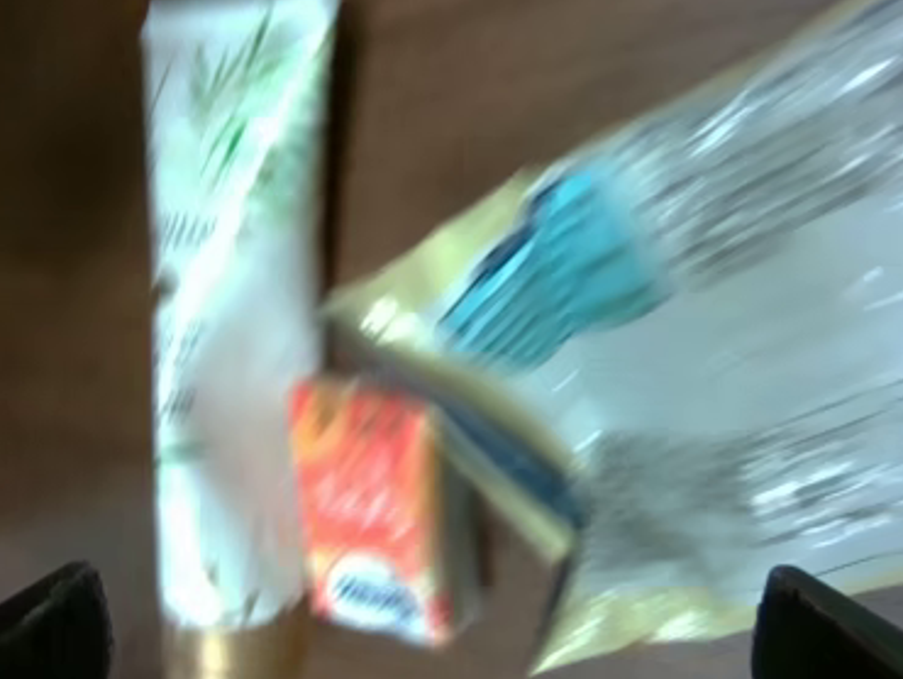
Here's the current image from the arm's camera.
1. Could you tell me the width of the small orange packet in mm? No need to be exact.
49 millimetres
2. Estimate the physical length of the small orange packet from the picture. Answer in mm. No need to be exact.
75 millimetres
